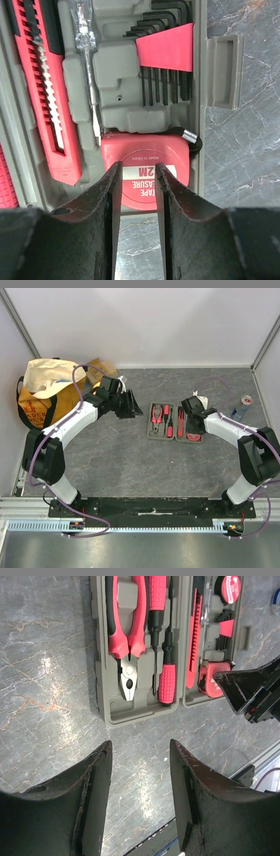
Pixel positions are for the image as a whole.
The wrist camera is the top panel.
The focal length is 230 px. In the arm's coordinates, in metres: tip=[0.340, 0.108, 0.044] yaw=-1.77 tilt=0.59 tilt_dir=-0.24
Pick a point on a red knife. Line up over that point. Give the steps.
Red knife: at (49, 93)
Where the gripper would land: (138, 164)
Offset right in the picture ≈ -0.057 m
Offset up in the picture ≈ 0.047 m
Picture right, in the arm's axes = (cos(yaw), sin(yaw)) = (cos(-1.77), sin(-1.77)) = (-0.198, -0.980)
Picture up, in the arm's axes = (-sin(yaw), cos(yaw)) = (0.980, -0.198)
Move = offset right * picture right + offset up * picture up = -0.057 * (-0.198, -0.980) + 0.047 * (0.980, -0.198) = (0.057, 0.047) m
Target = tip + move = (0.340, 0.108) + (0.057, 0.047) = (0.397, 0.155) m
Distance to move = sqrt(0.057^2 + 0.047^2) = 0.074 m
Lined up before moving (within 0.02 m)? 0.074 >= 0.02, so no
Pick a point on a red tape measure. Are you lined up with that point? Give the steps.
Red tape measure: at (142, 145)
Where the gripper would land: (138, 164)
Offset right in the picture ≈ 0.003 m
Offset up in the picture ≈ 0.013 m
Picture right, in the arm's axes = (cos(yaw), sin(yaw)) = (cos(-1.77), sin(-1.77)) = (-0.198, -0.980)
Picture up, in the arm's axes = (-sin(yaw), cos(yaw)) = (0.980, -0.198)
Move = offset right * picture right + offset up * picture up = 0.003 * (-0.198, -0.980) + 0.013 * (0.980, -0.198) = (0.012, -0.006) m
Target = tip + move = (0.340, 0.108) + (0.012, -0.006) = (0.352, 0.102) m
Distance to move = sqrt(0.012^2 + (-0.006)^2) = 0.013 m
Lined up (within 0.02 m)? 0.013 < 0.02, so yes
